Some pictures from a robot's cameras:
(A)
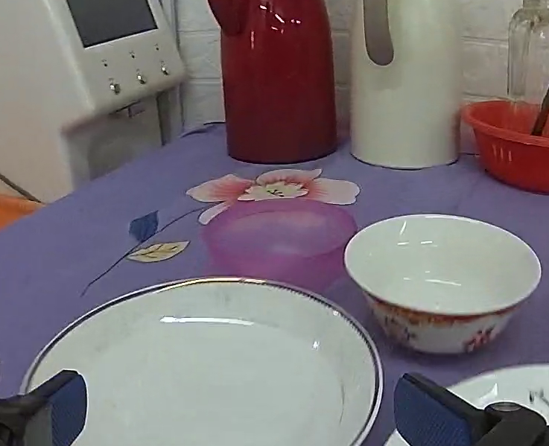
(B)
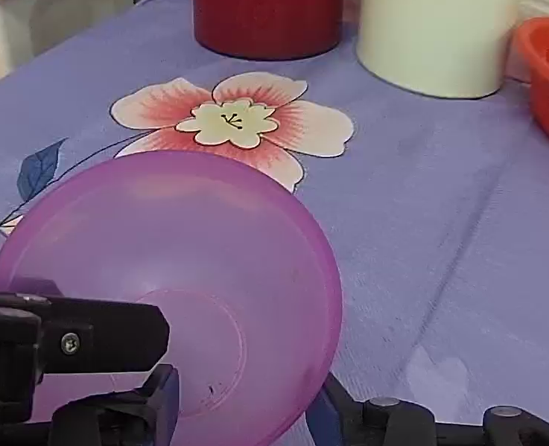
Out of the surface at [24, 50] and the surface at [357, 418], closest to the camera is the surface at [357, 418].
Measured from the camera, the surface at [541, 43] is 39.4 centimeters away.
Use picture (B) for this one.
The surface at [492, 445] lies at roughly 7.7 centimeters from the camera.
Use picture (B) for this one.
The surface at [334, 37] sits 47.0 centimeters from the camera.
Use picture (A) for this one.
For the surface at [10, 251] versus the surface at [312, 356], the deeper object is the surface at [10, 251].
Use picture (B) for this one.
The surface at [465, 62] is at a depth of 39.1 centimeters.
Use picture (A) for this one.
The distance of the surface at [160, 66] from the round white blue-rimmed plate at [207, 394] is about 59.9 centimeters.
